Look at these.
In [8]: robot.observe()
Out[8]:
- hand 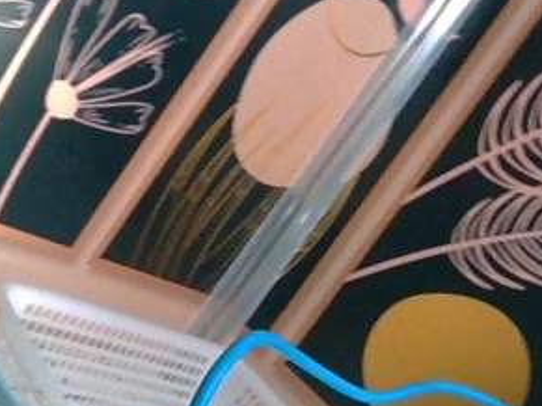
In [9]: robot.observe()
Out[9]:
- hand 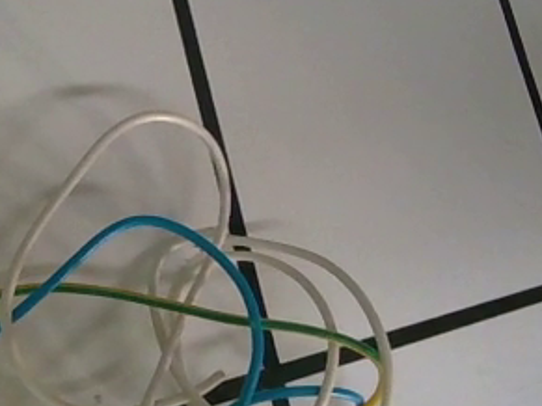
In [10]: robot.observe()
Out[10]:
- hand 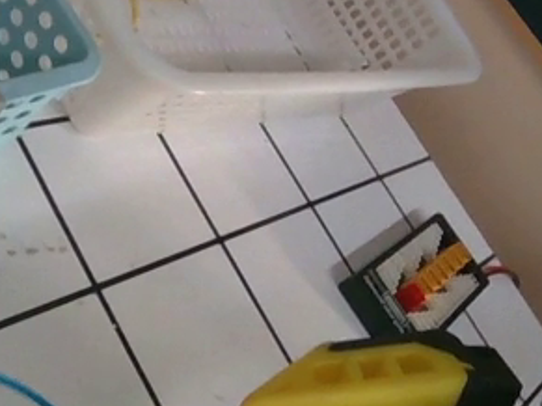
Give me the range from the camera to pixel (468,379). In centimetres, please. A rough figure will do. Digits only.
20
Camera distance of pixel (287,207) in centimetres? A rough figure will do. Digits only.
51
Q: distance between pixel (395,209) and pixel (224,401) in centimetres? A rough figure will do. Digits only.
26
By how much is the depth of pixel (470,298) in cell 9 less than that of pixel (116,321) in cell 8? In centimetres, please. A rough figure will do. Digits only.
51
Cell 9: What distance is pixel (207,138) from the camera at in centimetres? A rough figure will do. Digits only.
15
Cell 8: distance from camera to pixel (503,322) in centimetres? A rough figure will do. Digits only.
81
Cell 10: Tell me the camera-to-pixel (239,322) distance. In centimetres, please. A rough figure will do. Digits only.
43
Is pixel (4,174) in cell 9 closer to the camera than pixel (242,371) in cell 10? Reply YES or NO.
YES
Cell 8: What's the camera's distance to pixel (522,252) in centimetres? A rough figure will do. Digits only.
82
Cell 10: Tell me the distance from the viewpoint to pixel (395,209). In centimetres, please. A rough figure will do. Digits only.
60
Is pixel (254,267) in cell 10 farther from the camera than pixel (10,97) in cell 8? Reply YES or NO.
NO
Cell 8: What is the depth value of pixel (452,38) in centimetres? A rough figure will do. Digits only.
93
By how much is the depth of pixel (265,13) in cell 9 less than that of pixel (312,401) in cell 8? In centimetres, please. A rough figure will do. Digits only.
73
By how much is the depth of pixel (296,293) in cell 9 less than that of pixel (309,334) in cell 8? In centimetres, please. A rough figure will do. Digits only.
77
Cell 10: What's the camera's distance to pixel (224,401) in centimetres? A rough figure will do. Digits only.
39
